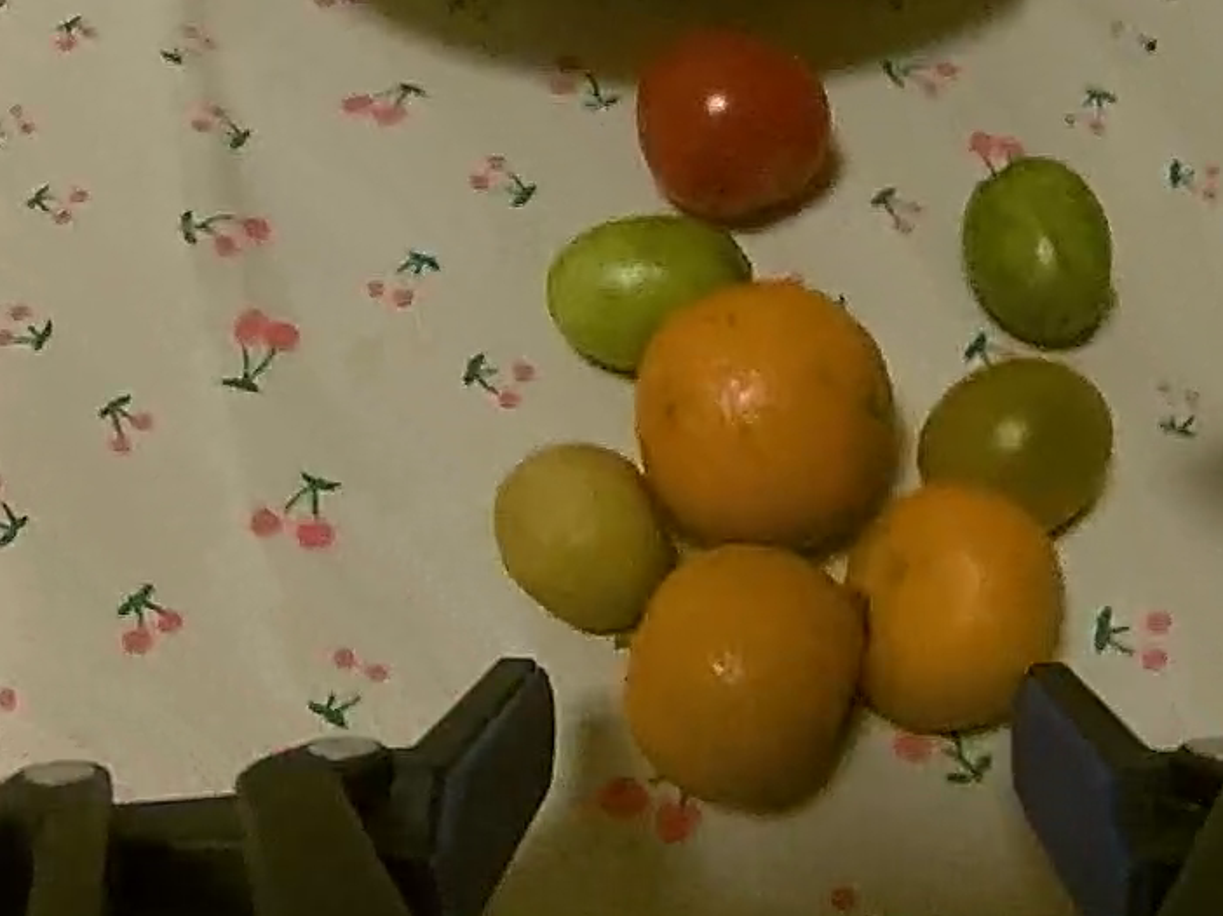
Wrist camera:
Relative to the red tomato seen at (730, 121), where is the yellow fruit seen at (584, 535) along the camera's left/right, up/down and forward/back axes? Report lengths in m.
0.019 m to the left, 0.070 m down, 0.051 m back
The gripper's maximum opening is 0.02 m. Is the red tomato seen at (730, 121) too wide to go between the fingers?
Yes
